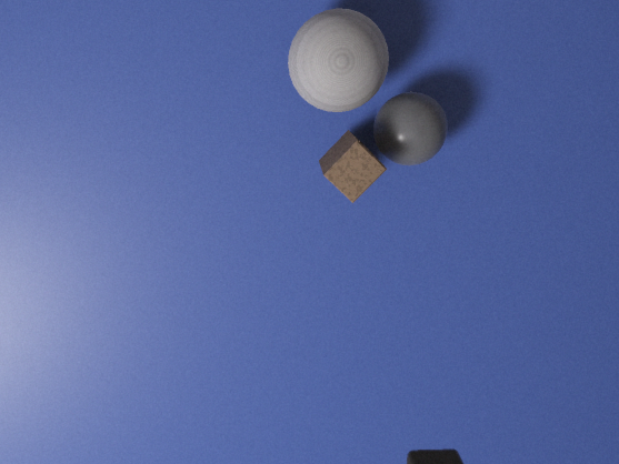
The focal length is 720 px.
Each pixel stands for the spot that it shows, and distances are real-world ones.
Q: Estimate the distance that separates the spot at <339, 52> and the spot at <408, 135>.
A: 6.2 centimetres
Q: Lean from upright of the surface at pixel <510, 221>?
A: 90 deg
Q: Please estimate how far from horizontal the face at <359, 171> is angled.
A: 0 deg
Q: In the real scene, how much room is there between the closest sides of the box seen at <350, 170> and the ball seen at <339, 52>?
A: 1.4 centimetres
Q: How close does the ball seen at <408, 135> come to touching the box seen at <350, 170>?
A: 0.4 centimetres
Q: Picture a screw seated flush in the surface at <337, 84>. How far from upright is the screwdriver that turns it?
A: 26 deg
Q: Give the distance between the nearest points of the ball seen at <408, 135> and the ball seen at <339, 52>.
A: 0.9 centimetres
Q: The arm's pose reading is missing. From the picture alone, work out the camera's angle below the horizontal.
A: 76 deg
